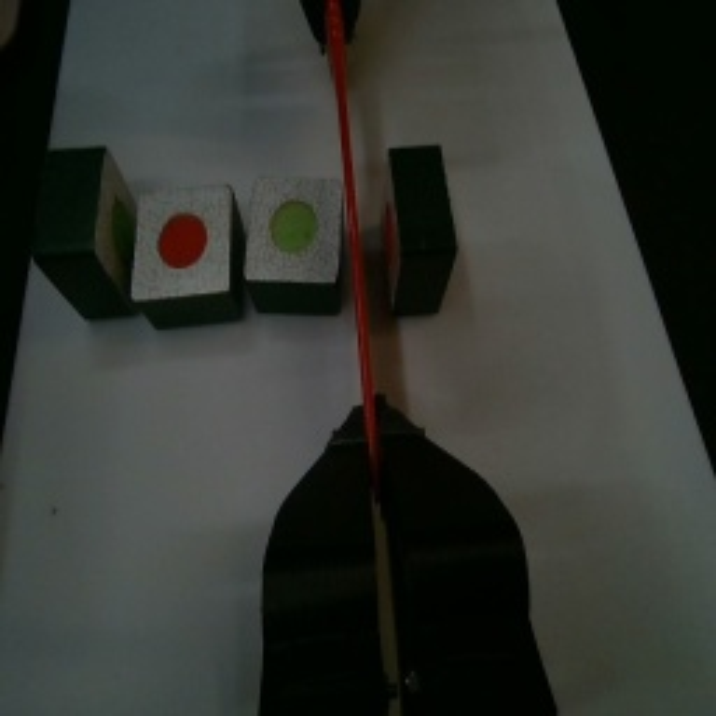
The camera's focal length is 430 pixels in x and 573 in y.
relative depth pixel 516,244 wrt pixel 172,532: 3.1 cm.
relative depth pixel 543,205 wrt pixel 68,541: 3.7 cm.
pixel 655,667 camera depth: 12.6 cm.
pixel 172,532 to pixel 543,205 straight line: 16.6 cm.
pixel 557,504 distance from viewpoint: 14.0 cm.
pixel 317,353 z-depth: 15.5 cm.
pixel 655,667 to pixel 68,541 straight line: 18.3 cm.
pixel 516,244 distance from pixel 317,353: 8.4 cm.
